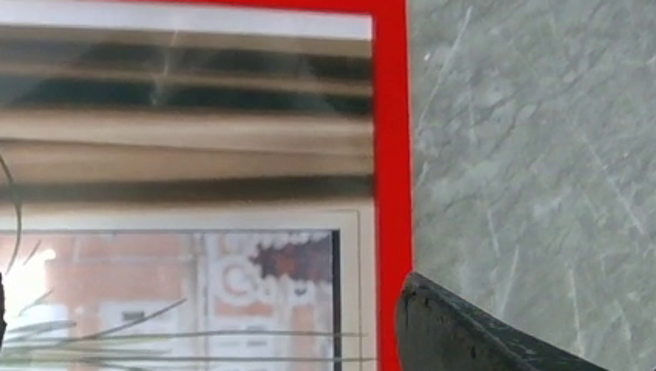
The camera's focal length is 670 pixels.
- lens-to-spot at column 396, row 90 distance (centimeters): 41.3
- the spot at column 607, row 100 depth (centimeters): 47.3
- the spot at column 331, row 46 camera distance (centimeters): 40.5
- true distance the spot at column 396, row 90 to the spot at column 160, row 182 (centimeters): 15.2
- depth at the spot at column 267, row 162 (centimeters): 38.9
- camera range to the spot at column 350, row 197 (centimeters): 40.1
